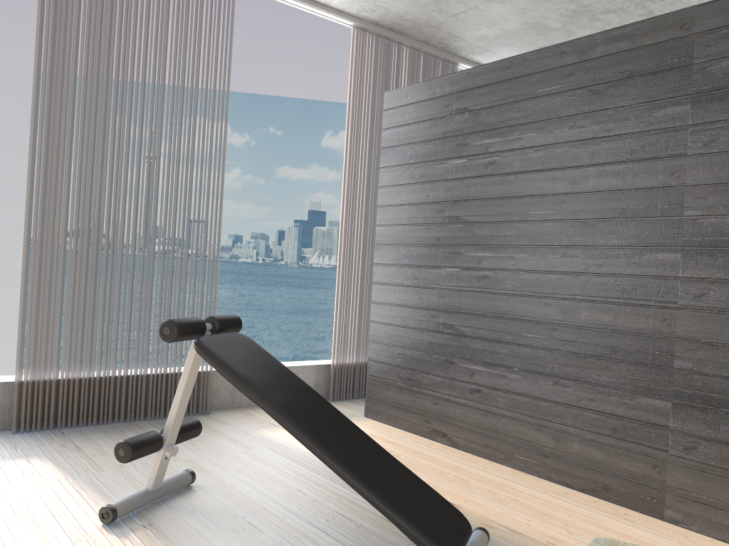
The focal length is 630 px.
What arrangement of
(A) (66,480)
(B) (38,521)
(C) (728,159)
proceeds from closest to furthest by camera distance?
(B) (38,521), (C) (728,159), (A) (66,480)

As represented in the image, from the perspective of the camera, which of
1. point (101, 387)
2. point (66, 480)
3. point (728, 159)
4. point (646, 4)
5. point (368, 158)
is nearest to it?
point (728, 159)

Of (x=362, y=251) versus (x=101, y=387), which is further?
(x=362, y=251)

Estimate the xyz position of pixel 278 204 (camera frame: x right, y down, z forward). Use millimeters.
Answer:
(-4480, -3588, 32973)

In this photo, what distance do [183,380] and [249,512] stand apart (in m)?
0.57

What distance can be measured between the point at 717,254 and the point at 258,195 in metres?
31.3

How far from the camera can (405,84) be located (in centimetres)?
487

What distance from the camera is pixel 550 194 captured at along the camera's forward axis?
3.12 meters

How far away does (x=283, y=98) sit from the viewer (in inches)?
1297

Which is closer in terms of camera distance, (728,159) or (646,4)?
(728,159)

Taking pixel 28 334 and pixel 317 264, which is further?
pixel 317 264

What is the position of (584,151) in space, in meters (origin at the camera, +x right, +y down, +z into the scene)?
(1.04, -0.58, 2.98)

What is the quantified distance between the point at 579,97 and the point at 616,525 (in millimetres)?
1914

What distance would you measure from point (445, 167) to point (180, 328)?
2.02 meters

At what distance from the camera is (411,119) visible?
394 centimetres

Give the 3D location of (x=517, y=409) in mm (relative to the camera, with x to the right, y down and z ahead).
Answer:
(779, 696, 3207)

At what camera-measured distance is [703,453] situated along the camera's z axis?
250 centimetres

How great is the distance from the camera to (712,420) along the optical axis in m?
2.48

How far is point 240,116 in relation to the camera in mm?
32618

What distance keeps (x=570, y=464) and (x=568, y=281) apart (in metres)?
0.86

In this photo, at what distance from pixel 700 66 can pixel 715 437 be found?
1495mm

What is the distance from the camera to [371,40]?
15.3 ft

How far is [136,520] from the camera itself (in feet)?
7.55
